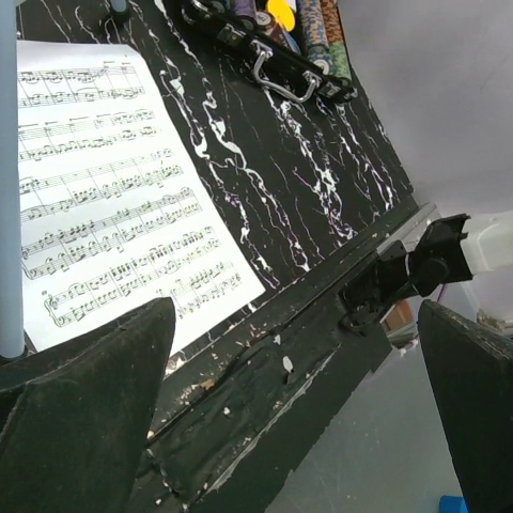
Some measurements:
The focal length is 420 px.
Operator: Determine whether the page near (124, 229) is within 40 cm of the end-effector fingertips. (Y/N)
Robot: Y
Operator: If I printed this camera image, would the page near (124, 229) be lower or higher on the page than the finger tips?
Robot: higher
